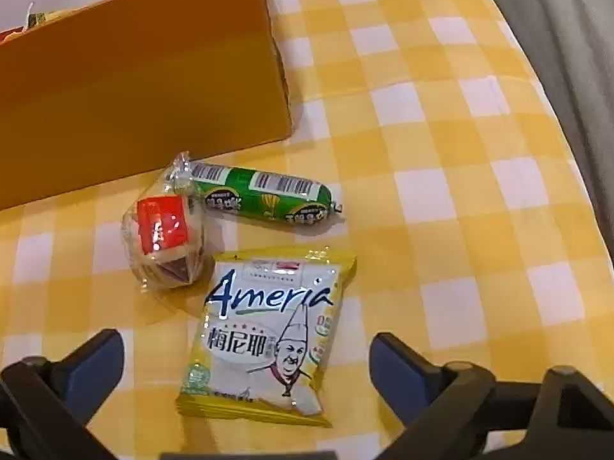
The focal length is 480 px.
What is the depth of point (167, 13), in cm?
18.9
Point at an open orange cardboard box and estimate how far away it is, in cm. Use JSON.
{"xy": [78, 116], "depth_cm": 23.2}
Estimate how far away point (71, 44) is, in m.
0.194
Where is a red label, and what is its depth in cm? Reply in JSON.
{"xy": [164, 240], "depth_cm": 20.6}
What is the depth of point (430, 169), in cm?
24.2
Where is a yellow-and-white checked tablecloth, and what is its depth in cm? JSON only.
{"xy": [447, 116], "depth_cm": 25.6}
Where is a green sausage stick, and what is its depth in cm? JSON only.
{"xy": [265, 195], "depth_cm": 23.1}
